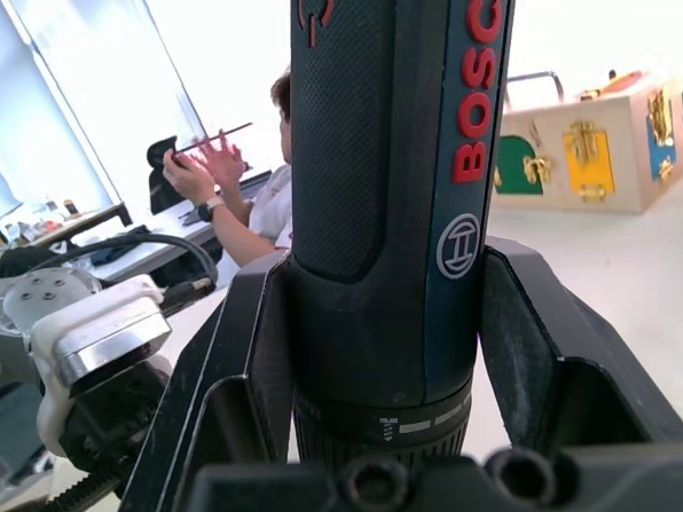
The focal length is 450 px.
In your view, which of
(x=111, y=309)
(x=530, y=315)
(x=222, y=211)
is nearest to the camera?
(x=530, y=315)

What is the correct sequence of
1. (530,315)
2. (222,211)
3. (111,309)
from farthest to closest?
(222,211), (111,309), (530,315)

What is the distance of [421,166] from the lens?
6.7 centimetres

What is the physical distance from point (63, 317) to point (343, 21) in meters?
0.19

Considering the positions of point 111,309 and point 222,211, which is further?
point 222,211

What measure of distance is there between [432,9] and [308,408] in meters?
0.07

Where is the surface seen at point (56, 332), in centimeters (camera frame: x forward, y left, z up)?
(19.1, 12.2, -3.3)

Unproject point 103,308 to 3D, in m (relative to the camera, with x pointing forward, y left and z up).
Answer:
(0.202, 0.107, -0.024)

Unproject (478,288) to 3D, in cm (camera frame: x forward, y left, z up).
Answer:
(8.3, -2.5, -0.6)

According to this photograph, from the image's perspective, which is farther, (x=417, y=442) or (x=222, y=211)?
(x=222, y=211)

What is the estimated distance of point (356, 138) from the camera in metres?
0.07

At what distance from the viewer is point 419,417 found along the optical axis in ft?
0.28

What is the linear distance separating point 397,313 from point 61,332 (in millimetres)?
174

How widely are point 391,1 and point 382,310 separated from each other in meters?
0.05

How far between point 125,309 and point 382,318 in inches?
6.57

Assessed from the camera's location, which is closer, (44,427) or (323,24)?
(323,24)

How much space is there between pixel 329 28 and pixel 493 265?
4.7cm

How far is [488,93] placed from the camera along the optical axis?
67 mm

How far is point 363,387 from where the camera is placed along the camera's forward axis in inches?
3.25

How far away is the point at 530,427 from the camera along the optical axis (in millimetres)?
66

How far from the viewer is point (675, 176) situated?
1.704 ft

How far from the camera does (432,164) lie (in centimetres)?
6.7

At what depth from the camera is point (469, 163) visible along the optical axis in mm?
70
